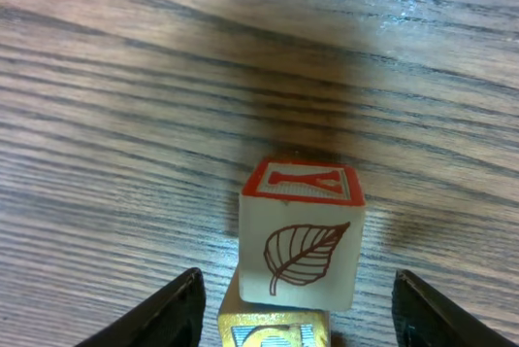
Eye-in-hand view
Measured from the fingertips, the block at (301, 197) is 1.4 in away.
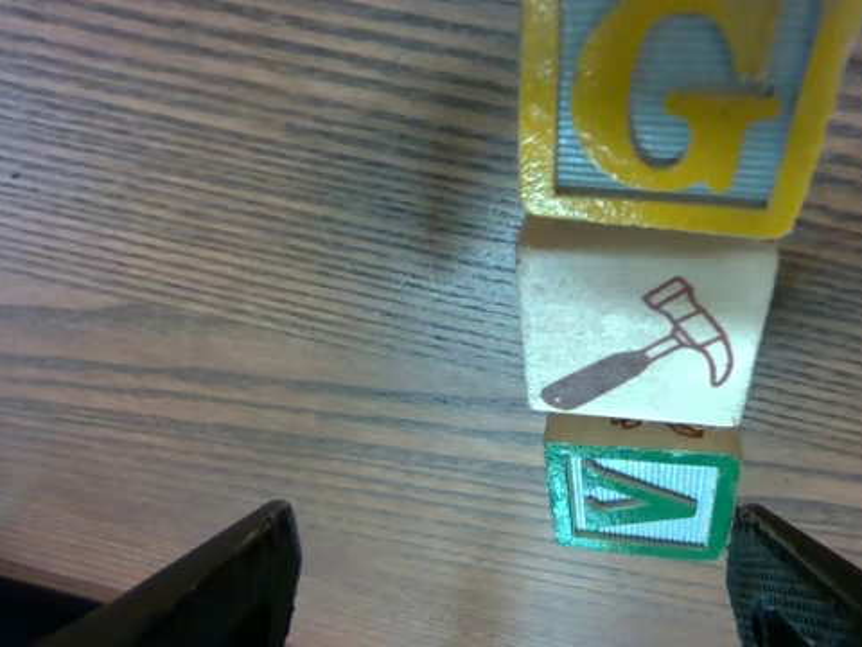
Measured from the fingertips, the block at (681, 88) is 2.8 in away.
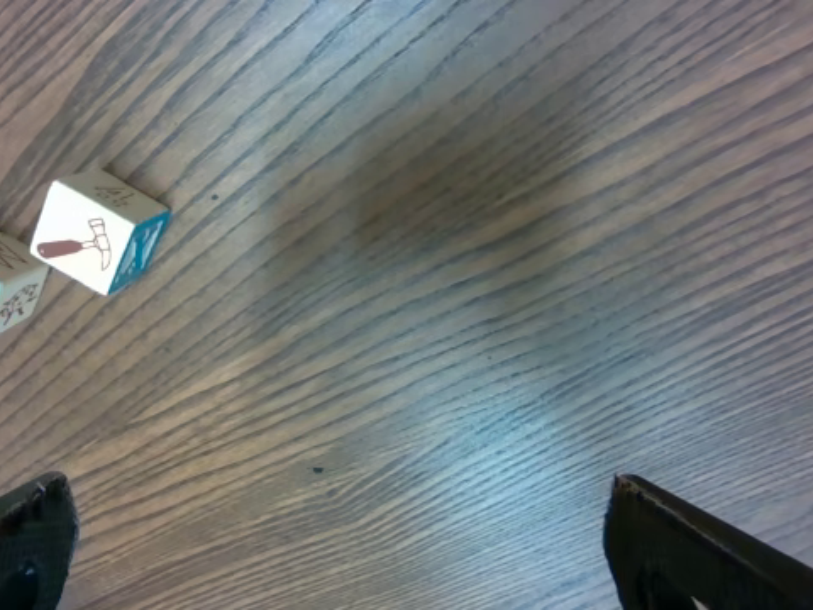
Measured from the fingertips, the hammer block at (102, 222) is 5.1 in away.
